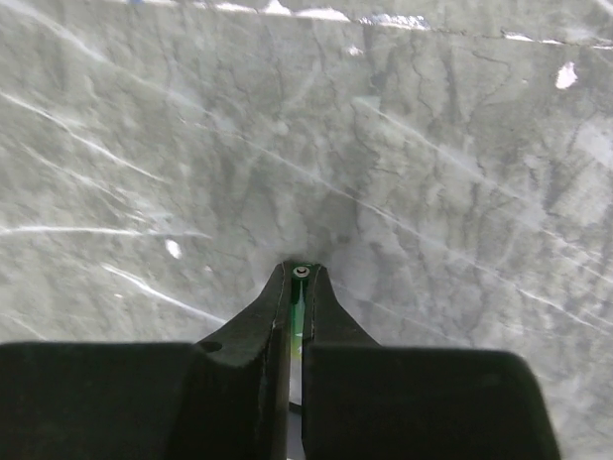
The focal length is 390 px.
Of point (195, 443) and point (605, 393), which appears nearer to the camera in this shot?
point (195, 443)

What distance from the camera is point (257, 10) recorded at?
0.355ft

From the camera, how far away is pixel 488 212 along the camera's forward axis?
0.433ft

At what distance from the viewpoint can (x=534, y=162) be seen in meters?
0.122

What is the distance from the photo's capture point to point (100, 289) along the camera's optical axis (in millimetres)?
166

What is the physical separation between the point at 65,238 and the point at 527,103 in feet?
0.559

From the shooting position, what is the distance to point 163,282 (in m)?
0.161

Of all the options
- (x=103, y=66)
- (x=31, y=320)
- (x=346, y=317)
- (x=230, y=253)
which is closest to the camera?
(x=346, y=317)

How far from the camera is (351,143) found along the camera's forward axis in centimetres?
12.5

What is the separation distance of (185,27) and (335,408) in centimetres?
11.5

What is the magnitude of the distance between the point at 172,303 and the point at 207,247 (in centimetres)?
3.5

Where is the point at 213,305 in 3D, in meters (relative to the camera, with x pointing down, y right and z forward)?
(0.032, -0.039, 0.165)

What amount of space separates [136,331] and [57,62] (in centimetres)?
11.2

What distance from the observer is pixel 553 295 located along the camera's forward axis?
0.147 meters

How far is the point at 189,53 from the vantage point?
116 millimetres

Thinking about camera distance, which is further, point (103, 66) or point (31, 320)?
point (31, 320)

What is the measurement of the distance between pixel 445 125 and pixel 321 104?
0.039 m

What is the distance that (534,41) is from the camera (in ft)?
0.345

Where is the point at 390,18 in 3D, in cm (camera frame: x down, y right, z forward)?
(-5.8, 2.3, 10.6)

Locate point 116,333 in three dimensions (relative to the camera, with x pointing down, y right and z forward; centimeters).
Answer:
(4.7, -8.6, 17.9)

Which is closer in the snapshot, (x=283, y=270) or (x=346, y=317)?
(x=346, y=317)

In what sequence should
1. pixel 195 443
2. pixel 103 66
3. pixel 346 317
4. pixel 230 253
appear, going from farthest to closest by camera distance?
pixel 230 253 → pixel 103 66 → pixel 346 317 → pixel 195 443

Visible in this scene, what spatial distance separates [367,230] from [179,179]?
0.069m
